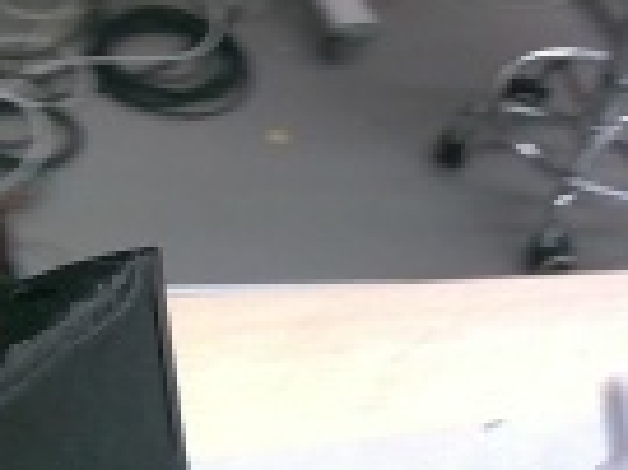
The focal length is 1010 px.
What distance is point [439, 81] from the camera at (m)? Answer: Estimated at 1.6 meters.
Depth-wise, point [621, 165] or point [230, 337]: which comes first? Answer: Point [230, 337], I think.
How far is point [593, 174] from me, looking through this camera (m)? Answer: Somewhere near 1.4 meters.
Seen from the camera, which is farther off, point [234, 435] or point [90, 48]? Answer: Point [90, 48] is more distant.
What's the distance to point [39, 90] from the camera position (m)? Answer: Depth: 1.4 meters.
